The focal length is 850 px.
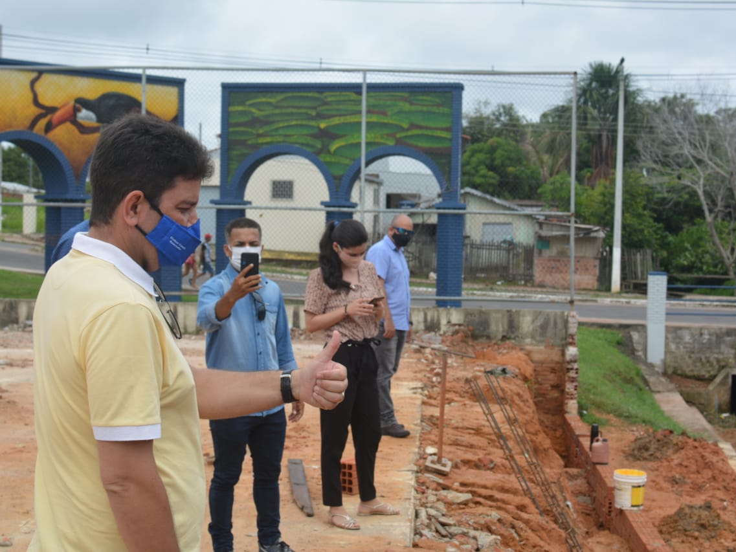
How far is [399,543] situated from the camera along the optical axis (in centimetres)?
513

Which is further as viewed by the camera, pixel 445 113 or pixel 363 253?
pixel 445 113

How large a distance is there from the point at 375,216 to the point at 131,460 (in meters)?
13.7

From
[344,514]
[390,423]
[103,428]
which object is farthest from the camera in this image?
[390,423]

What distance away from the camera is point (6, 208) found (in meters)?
40.7

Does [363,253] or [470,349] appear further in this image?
[470,349]

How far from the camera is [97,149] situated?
2.09 metres

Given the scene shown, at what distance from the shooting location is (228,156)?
15.0 meters

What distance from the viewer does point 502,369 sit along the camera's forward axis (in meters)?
10.6

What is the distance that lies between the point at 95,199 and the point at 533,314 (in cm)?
1089

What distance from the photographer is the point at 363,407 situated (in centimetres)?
553

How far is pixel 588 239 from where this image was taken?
2739 centimetres

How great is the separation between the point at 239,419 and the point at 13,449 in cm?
334

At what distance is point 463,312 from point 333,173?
11.8 feet

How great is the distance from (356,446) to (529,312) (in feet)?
24.5

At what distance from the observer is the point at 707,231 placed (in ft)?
101

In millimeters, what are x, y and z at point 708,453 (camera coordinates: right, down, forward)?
(4105, 2147, 10328)

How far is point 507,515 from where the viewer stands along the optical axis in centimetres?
650

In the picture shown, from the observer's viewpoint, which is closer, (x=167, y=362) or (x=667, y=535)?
(x=167, y=362)

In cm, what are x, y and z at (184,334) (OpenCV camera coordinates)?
(-292, 94, 1346)

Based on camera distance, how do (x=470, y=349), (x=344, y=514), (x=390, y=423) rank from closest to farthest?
1. (x=344, y=514)
2. (x=390, y=423)
3. (x=470, y=349)

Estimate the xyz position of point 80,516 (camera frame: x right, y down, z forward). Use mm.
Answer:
(-665, 557, 1954)

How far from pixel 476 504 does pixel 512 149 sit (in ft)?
42.0
